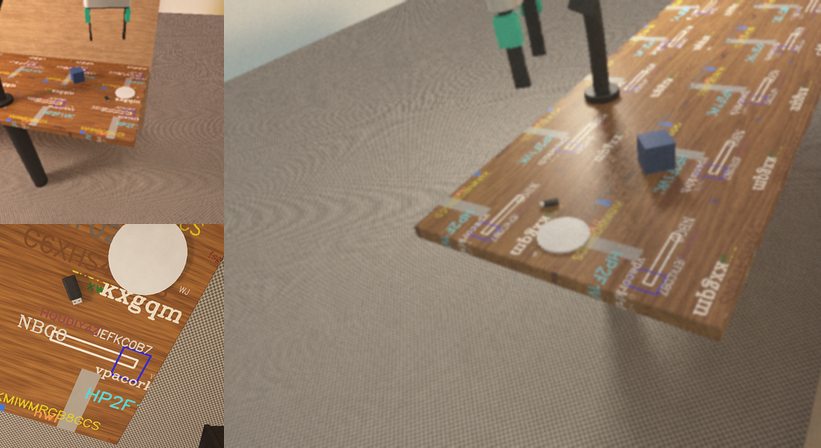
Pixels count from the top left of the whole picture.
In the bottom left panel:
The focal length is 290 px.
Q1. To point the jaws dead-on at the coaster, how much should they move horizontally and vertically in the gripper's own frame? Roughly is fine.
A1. 8 centimetres to the right, 2 centimetres up.

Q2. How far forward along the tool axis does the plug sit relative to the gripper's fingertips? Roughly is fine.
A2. ~25 centimetres.

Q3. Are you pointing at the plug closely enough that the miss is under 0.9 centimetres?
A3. No.

